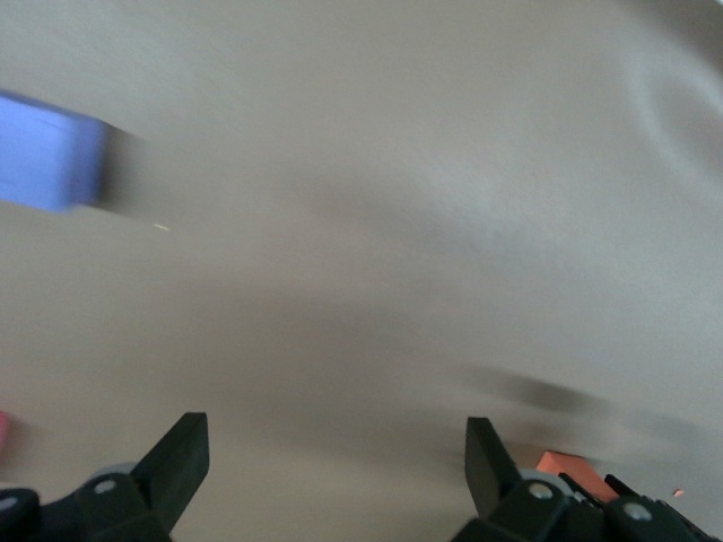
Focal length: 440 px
**Question:** If the orange block at pixel (554,462) were perfectly sharp in this shot, would any blur on the purple-blue cube at pixel (51,146) come from it being behind the focus or in front of the focus?
**Answer:** in front of the focus

**Question:** To reach the orange block at pixel (554,462) starting at the purple-blue cube at pixel (51,146), which would be the wrong way to move in the image, right or left?
**Answer:** left

**Question:** In the camera image, is it false that the orange block at pixel (554,462) isn't on the purple-blue cube at pixel (51,146)'s right?
**Answer:** yes

